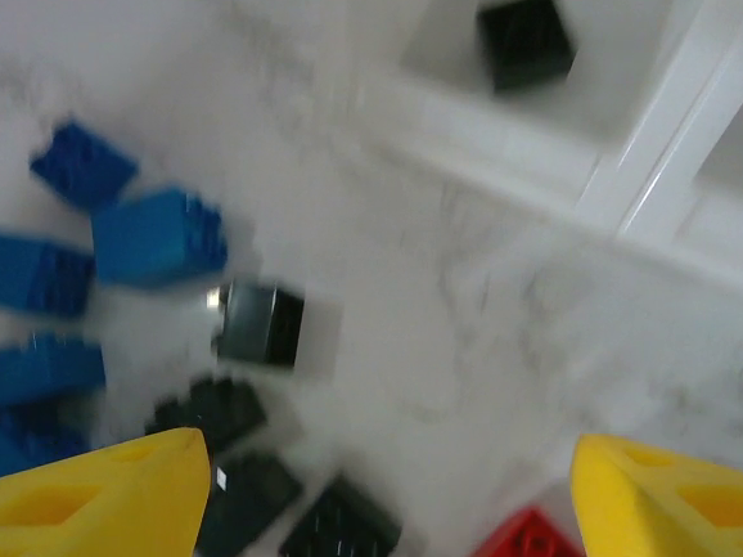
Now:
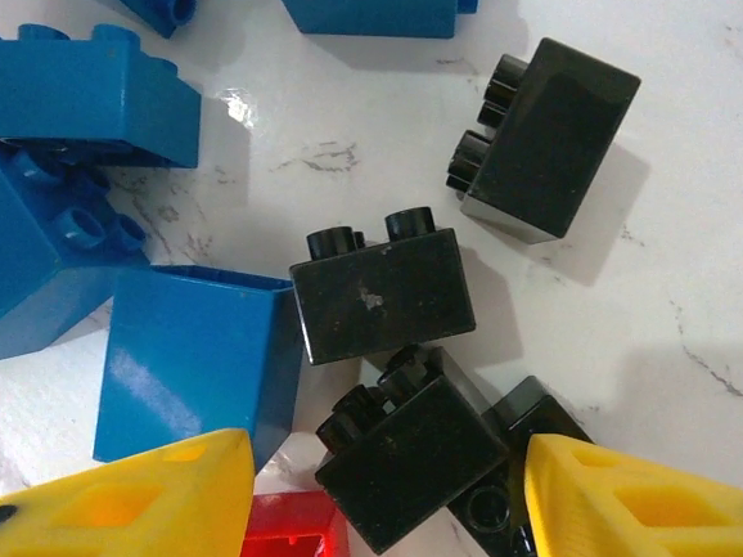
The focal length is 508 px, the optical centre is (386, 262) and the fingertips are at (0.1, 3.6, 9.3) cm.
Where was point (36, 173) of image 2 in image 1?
[13, 423]
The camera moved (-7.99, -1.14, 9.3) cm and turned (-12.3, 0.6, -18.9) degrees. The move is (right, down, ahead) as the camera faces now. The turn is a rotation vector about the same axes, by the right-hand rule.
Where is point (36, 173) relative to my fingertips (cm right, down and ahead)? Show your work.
In image 1: (13, 423)
Lens distortion: small, but the parallax is too slight for a reliable depth
Depth by eye ≈ 10.3 cm
Right of the camera = (x - centre x) * depth / focal length = (36 - 386) * 10.3 / 508 = -7.1 cm
Down from the camera = (y - centre y) * depth / focal length = (173 - 262) * 10.3 / 508 = -1.8 cm
Offset = (right, down, depth) - fingertips = (-7.1, -1.8, 10.3) - (0.1, 3.6, 9.3) = (-7.2, -5.4, 1.0) cm
If I closed now, would that point be between the fingertips? no
